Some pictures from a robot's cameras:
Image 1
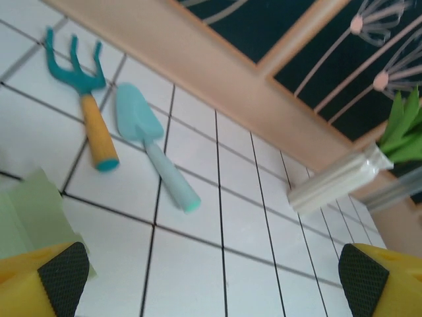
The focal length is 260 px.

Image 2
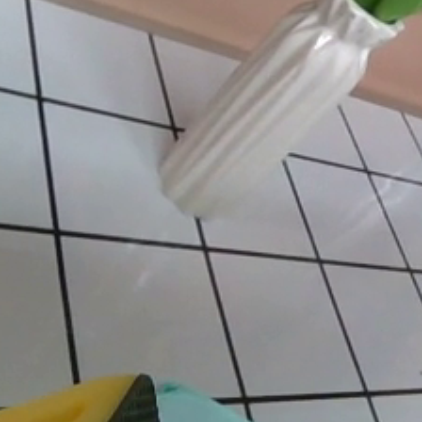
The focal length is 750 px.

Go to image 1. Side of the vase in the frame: right.
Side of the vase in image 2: right.
